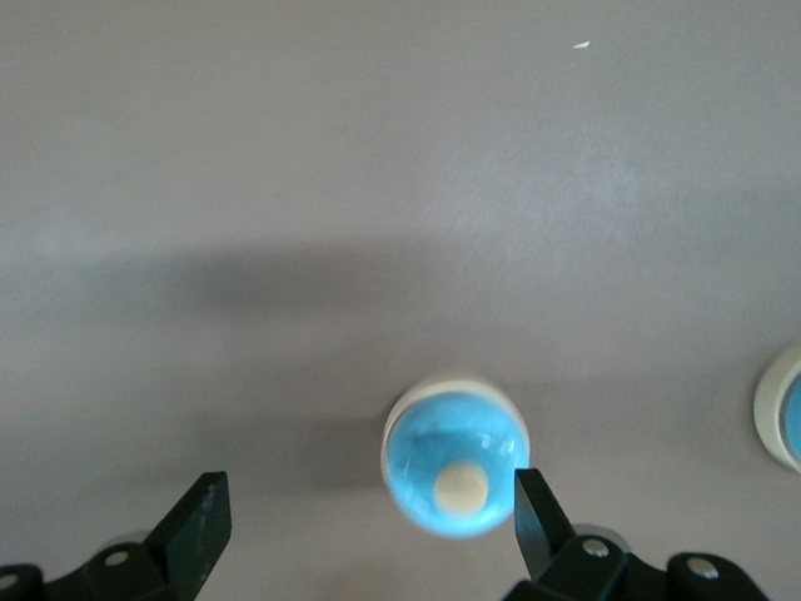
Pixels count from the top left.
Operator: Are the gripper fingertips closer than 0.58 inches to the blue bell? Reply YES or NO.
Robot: NO
